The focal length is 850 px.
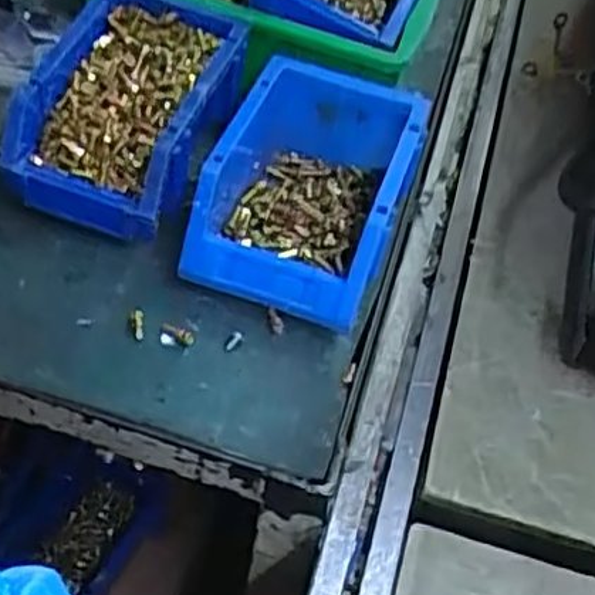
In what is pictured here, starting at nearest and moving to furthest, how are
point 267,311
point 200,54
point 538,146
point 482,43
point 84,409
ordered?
point 84,409 → point 267,311 → point 200,54 → point 538,146 → point 482,43

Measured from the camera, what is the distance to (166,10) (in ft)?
1.83

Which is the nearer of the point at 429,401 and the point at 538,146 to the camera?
the point at 429,401

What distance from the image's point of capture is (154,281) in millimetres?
511

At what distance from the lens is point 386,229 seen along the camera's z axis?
0.48 metres

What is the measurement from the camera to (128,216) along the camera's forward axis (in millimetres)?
505

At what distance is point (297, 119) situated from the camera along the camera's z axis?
0.55 m

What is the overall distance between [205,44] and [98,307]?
0.19m

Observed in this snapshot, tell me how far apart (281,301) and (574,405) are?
0.19 meters

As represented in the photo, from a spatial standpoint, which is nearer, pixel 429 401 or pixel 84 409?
pixel 84 409

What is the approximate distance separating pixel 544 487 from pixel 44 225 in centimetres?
33.5

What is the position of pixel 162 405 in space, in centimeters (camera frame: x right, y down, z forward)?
(-7.4, 5.9, 46.7)

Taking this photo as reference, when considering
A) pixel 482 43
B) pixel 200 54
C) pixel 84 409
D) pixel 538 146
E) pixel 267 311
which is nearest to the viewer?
pixel 84 409

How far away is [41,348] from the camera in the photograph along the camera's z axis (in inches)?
19.05

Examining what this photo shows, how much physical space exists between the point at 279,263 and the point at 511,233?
0.21 metres

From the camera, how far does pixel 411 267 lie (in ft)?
1.91

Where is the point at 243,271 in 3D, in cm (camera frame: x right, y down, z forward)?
(-3.1, -1.5, 48.5)

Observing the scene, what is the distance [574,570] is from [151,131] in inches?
13.80

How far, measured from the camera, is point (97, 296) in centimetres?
50.2

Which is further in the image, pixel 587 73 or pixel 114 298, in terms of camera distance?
pixel 587 73

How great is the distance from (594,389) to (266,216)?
23.0cm

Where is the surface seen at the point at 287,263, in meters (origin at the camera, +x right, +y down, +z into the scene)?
(-0.006, -0.019, 0.488)

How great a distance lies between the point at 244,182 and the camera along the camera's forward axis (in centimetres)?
54.3
